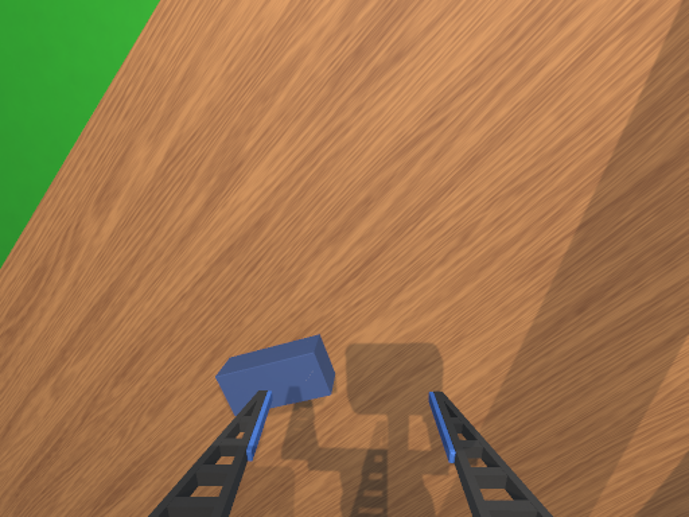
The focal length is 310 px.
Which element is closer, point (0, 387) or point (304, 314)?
point (304, 314)

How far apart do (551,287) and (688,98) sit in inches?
4.76

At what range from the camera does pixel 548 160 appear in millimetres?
182

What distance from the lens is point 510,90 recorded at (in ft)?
0.57

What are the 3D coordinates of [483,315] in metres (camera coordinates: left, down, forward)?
(-0.095, 0.039, 0.213)

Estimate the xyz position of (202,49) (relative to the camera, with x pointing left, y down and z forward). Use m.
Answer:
(0.084, -0.123, 0.184)

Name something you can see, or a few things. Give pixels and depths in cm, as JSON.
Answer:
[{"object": "block", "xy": [279, 373], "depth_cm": 21.3}]

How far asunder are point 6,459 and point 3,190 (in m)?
1.23

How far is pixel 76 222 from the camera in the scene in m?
0.22

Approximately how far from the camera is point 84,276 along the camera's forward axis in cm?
23.5

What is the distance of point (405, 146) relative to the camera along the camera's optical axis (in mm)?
188

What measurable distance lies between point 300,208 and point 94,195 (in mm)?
145

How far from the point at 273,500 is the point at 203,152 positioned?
298 mm

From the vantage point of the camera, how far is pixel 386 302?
0.22m

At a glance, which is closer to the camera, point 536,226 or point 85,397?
point 536,226

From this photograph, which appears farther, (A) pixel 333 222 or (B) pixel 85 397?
(B) pixel 85 397

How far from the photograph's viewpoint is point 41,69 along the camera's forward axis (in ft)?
3.13

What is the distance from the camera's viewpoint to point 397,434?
0.25 m
